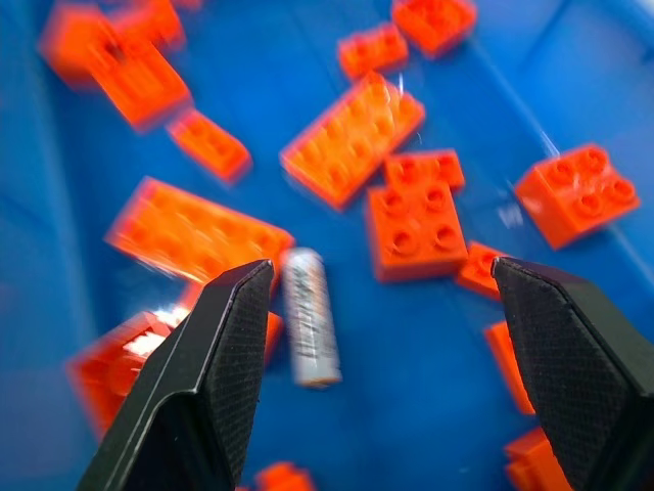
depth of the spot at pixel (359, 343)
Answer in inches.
5.9
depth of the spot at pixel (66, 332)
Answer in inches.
5.4
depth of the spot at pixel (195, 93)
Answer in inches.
7.6
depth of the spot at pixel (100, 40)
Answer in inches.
7.4
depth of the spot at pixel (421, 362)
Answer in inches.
5.8
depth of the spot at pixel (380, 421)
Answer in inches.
5.4
